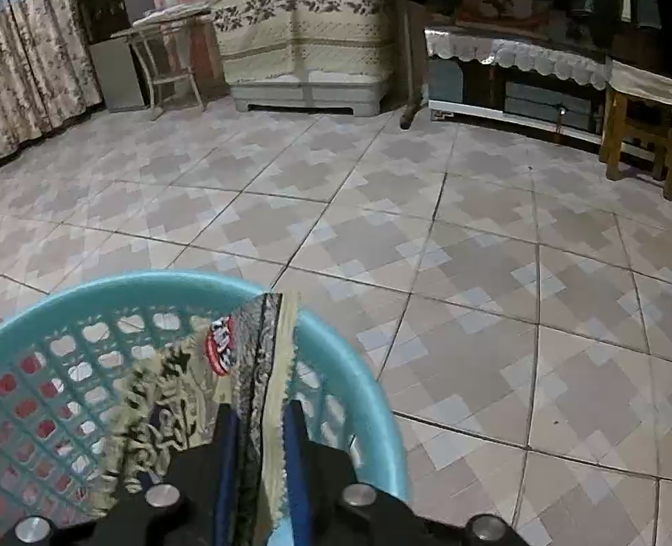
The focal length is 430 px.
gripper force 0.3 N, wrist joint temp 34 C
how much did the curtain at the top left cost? Can't tell from a photo.
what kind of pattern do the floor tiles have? They have a patchwork of small overlapping squares in greys and beiges.
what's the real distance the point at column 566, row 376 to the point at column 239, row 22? 1.81 m.
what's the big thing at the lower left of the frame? It's a light blue plastic basket with holes in its sides.
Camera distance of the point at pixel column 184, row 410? 0.14 m.
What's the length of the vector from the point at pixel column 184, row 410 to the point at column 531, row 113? 1.84 m.
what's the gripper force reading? The gripper force reads 0.3 N.
